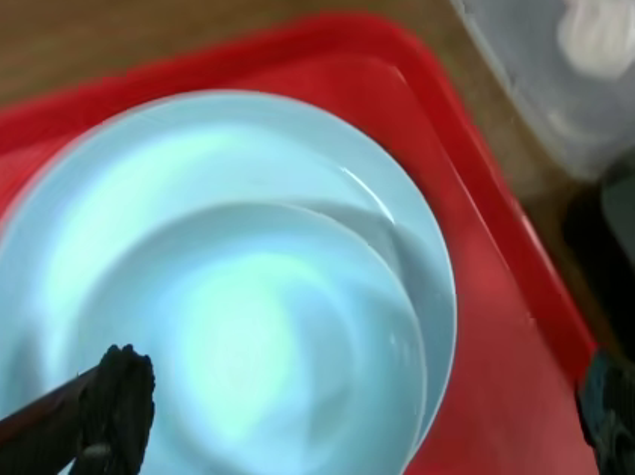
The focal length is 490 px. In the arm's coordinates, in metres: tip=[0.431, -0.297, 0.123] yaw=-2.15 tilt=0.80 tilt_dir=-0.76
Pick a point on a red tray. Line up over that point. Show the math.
Red tray: pixel (343, 62)
Spot straight below the gripper: (313, 373)
Offset right in the image ≈ 0.009 m
Offset up in the image ≈ 0.156 m
Image right, in the arm's axes = (cos(yaw), sin(yaw)) = (cos(-2.15), sin(-2.15)) = (-0.547, -0.837)
Image up, in the arm's axes = (-sin(yaw), cos(yaw)) = (0.837, -0.547)
Move = offset right × image right + offset up × image up = 0.009 × (-0.547, -0.837) + 0.156 × (0.837, -0.547) = (0.126, -0.093) m
Goal = tip + move = (0.431, -0.297) + (0.126, -0.093) = (0.557, -0.390) m
Distance to move = √(0.126² + (-0.093)²) = 0.157 m
Already lined up (within 0.02 m)? 0.157 ≥ 0.02, so no
